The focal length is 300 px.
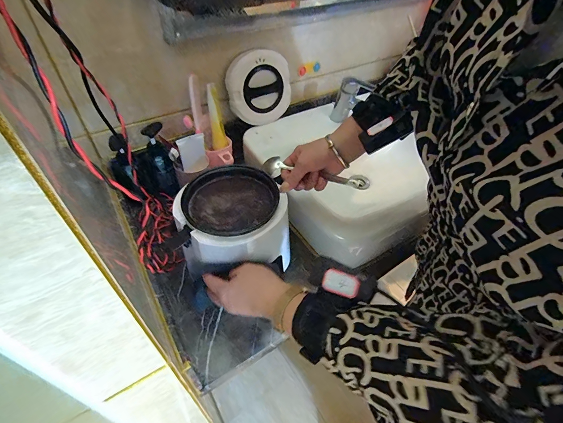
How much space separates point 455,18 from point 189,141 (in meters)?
0.510

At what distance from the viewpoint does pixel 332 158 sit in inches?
19.35

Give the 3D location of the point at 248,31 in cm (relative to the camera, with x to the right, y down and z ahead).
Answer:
(-7.5, -40.4, 68.0)

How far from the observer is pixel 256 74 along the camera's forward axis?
0.714 m

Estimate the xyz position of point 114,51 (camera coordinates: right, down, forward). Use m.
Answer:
(-0.318, -0.303, 0.577)

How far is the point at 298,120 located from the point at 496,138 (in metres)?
0.651

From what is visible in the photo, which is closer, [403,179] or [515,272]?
[515,272]

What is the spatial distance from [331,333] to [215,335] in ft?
0.958

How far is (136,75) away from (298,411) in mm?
1111

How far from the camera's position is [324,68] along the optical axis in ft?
2.828

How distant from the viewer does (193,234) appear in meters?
0.445

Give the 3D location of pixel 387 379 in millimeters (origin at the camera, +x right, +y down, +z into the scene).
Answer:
(86, 136, 246)

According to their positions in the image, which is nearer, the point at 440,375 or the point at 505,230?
the point at 505,230

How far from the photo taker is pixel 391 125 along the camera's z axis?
425 millimetres

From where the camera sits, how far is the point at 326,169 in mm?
503

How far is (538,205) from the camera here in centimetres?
16.0

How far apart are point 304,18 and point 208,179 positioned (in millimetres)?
501

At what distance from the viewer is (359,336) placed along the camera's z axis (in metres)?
0.284

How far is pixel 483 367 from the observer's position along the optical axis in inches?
8.77

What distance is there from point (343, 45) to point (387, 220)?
0.538 m

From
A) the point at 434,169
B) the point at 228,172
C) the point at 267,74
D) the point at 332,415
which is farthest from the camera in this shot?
the point at 332,415

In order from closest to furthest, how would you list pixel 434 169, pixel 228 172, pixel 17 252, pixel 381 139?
pixel 17 252, pixel 434 169, pixel 381 139, pixel 228 172

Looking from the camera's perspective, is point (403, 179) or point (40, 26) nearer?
point (40, 26)
